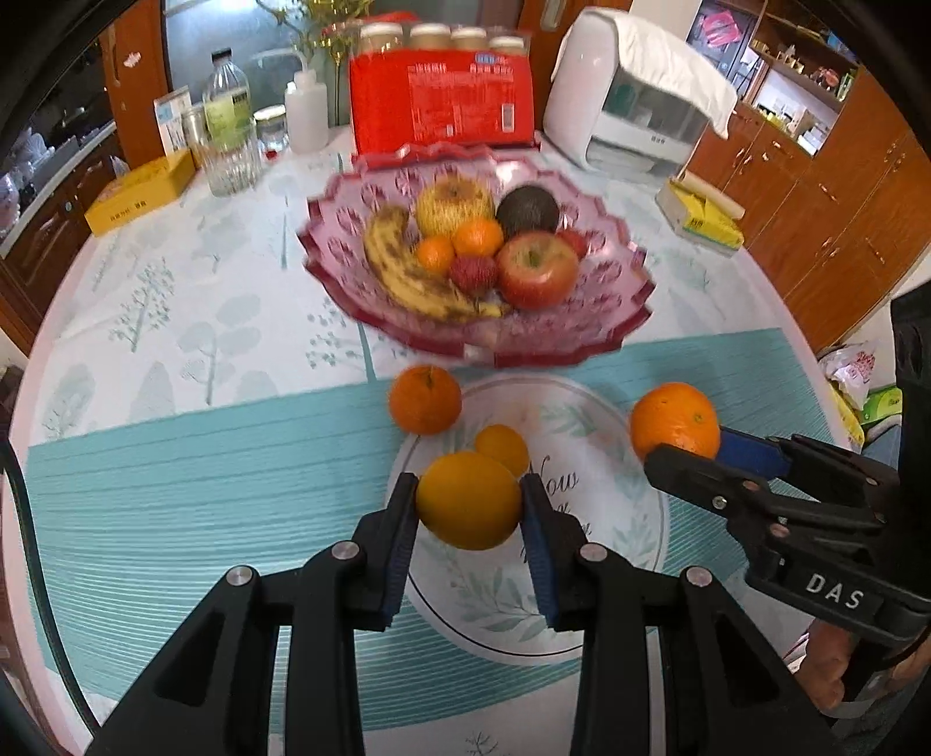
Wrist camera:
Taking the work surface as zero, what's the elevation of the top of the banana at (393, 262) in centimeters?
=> Measured up from the work surface, the highest point of the banana at (393, 262) is at 5.4 cm.
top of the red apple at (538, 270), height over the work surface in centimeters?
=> The top of the red apple at (538, 270) is 6.7 cm above the work surface.
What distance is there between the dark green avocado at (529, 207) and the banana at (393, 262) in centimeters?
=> The direct distance between the dark green avocado at (529, 207) and the banana at (393, 262) works out to 13.3 cm.
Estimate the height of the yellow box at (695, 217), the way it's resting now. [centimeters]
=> As it sits, the yellow box at (695, 217) is 6.0 cm tall.
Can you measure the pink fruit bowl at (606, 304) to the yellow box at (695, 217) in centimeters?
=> As the crow flies, the pink fruit bowl at (606, 304) to the yellow box at (695, 217) is 33.1 cm.
